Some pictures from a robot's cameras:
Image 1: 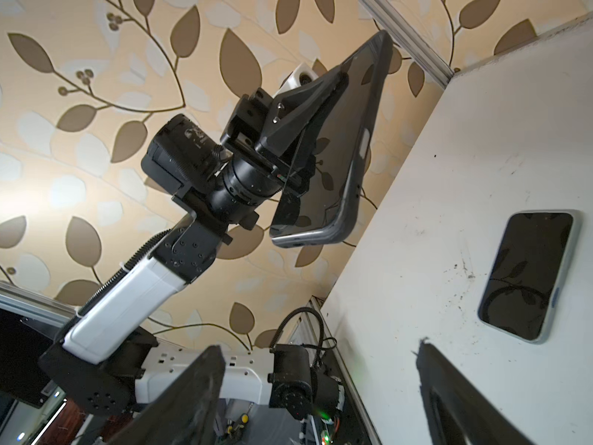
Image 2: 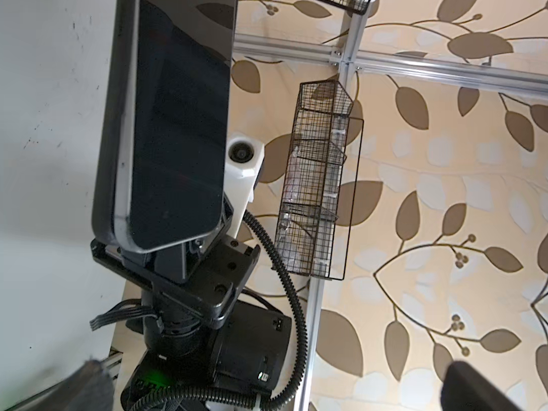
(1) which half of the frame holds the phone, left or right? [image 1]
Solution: right
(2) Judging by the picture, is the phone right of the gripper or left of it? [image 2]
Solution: left
